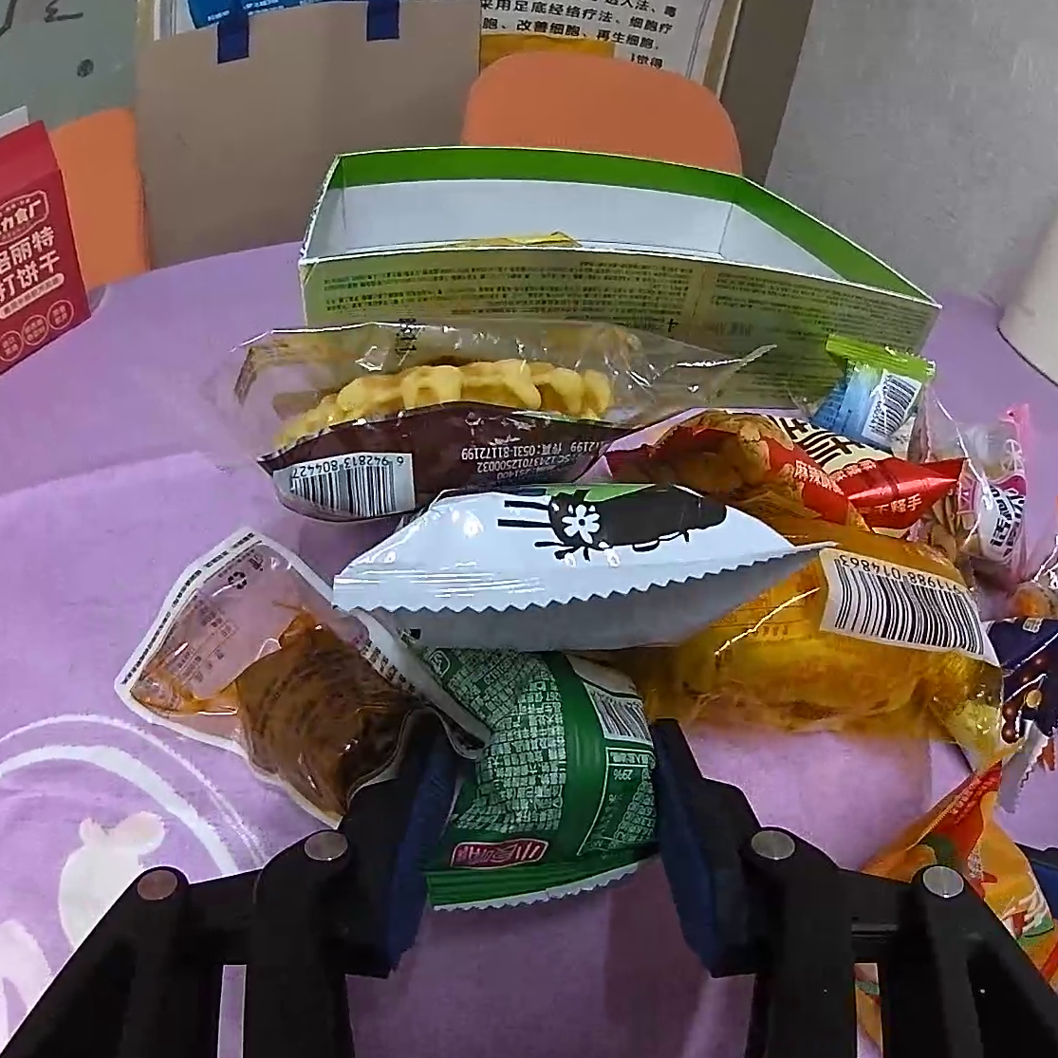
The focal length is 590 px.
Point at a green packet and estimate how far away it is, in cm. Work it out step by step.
Pixel: (554, 811)
Edges: (462, 779), (651, 779)
Apparent size = 651 - 462 = 189 px
True size: about 3.4 cm
Depth = focal length * true size / apparent size = 590 * 3.4 / 189 = 10.6 cm
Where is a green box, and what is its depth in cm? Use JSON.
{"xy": [596, 263], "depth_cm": 17.2}
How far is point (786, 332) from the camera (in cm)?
21.0
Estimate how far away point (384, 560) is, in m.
0.08
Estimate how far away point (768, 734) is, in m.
0.15
